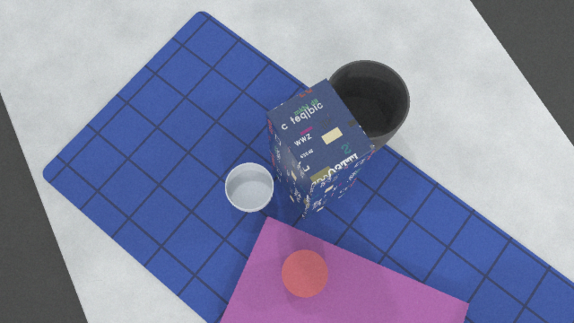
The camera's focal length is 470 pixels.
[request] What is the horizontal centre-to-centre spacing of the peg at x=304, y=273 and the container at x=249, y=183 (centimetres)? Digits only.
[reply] 10.1
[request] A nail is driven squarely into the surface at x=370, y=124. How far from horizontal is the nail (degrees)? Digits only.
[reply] 90
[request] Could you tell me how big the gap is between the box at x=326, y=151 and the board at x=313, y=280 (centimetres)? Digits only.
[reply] 1.3
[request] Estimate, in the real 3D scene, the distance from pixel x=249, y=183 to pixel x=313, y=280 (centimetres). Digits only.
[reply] 12.0
